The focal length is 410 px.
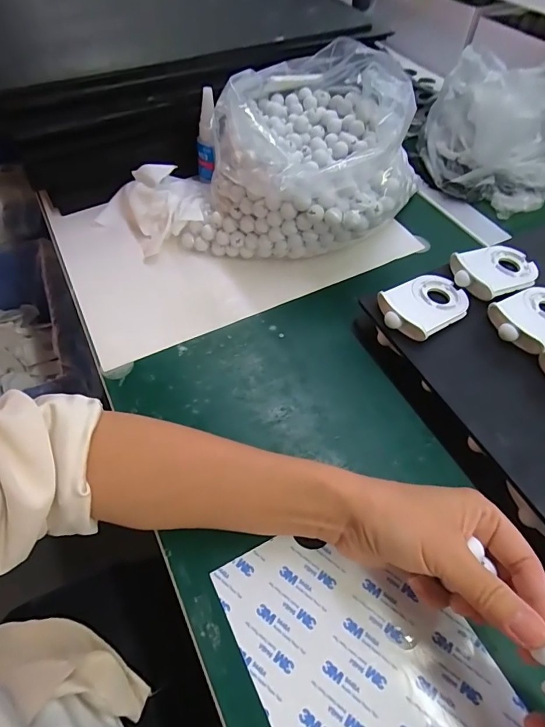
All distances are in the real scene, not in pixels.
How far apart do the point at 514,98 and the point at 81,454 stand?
56.3 centimetres

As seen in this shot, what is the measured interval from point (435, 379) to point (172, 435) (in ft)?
0.71

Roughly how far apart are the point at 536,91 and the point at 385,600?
552 millimetres

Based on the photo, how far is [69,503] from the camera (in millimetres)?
255

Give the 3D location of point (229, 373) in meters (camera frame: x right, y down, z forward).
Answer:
(-0.039, 0.009, 0.379)

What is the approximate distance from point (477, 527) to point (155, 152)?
529 mm

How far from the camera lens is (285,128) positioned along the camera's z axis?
1.536 feet

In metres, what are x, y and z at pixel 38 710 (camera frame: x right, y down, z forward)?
(-0.179, 0.265, 0.314)

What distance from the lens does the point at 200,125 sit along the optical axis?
1.647 ft

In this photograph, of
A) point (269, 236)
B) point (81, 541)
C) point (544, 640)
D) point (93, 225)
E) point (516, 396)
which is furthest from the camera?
point (81, 541)

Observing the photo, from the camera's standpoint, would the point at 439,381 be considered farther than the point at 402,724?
Yes

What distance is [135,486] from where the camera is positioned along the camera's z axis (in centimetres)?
25.9

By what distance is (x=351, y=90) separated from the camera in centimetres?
48.1

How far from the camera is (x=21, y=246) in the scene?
858mm

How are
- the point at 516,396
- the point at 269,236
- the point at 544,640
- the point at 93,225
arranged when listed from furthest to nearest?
the point at 93,225 → the point at 269,236 → the point at 516,396 → the point at 544,640

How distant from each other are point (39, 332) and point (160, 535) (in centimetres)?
73.8

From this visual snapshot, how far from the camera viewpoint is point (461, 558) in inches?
8.53

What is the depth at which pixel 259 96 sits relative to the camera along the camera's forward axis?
19.38 inches

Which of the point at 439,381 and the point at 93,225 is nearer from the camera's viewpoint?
the point at 439,381

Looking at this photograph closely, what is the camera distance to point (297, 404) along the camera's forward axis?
1.186ft

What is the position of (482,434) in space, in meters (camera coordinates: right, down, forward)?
(0.161, 0.054, 0.315)

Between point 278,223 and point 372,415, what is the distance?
21.1cm

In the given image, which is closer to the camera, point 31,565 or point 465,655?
point 465,655
